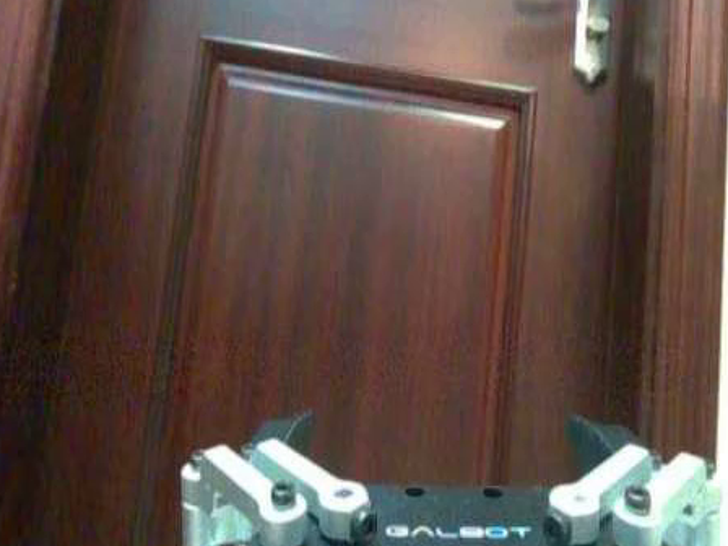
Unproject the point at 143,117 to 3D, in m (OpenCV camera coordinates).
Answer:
(-0.276, -0.148, 0.695)

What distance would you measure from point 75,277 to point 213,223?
6.65 inches

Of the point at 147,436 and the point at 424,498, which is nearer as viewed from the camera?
the point at 424,498

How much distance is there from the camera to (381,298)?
66.3 cm

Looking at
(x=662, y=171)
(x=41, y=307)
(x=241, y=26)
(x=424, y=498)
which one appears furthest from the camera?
(x=241, y=26)

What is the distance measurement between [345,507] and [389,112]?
0.586 meters

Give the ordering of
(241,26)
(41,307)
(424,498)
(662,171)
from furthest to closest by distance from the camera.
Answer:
(241,26), (41,307), (662,171), (424,498)

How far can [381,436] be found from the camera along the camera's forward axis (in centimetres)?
65.1

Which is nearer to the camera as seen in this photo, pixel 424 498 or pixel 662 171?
pixel 424 498

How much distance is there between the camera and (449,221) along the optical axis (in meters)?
0.665

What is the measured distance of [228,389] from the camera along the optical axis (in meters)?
0.666

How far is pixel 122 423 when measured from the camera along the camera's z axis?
0.668m

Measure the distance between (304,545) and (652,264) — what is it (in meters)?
0.533

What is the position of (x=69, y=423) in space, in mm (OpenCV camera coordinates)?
(-347, 133, 667)

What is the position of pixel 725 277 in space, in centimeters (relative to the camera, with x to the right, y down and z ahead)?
(39.5, 0.4, 53.8)

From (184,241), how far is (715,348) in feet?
2.019

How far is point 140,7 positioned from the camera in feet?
2.322

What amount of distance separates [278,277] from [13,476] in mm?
322

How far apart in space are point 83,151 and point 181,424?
0.905 ft

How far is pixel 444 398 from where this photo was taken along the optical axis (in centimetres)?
64.8

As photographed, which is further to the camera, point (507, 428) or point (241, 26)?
point (241, 26)

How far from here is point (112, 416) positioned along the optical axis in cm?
66.8

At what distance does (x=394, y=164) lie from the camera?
2.215ft
